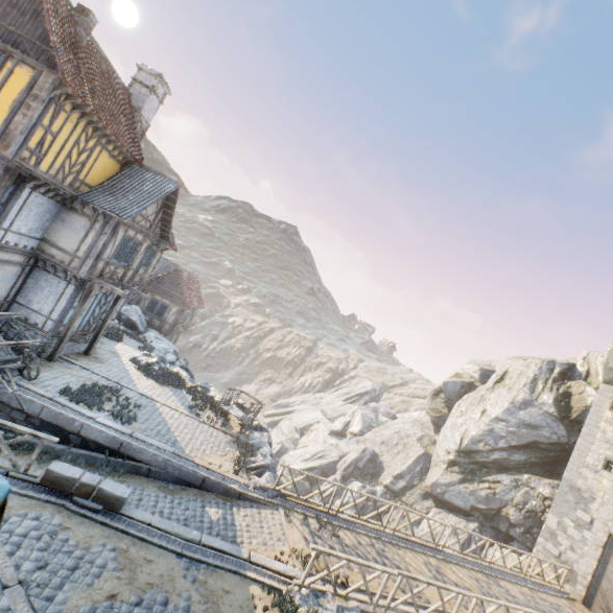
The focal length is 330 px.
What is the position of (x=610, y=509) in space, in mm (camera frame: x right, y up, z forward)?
(16672, -11085, 18173)

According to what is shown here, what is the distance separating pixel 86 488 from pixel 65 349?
10.1 meters

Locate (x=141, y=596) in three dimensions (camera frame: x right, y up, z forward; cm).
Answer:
(-340, -601, 721)

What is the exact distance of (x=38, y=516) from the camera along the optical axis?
782 centimetres

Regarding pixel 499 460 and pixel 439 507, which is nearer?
pixel 499 460

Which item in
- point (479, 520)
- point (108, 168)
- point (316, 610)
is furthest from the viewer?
point (479, 520)

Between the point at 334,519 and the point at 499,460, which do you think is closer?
the point at 334,519

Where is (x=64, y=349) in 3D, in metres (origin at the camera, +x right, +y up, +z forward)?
(-11.52, -2.03, 16.35)

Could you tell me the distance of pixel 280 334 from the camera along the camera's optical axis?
70.6 meters

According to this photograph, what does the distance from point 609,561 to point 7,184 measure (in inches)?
1272

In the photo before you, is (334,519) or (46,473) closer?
(46,473)

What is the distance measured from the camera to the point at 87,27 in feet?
40.9

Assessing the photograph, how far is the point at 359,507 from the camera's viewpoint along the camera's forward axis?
29544 mm

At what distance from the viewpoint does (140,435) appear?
1270cm

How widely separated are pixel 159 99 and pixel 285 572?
72.4 ft

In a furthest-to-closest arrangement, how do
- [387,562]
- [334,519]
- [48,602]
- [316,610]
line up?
[334,519], [387,562], [316,610], [48,602]

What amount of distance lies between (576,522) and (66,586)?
2479 cm

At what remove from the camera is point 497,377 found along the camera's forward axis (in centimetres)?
3083

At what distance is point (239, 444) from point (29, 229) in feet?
42.1

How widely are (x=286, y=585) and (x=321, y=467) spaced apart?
26.0m

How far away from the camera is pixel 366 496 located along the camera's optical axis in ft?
47.3

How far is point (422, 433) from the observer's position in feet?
116

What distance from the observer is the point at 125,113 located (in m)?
16.1
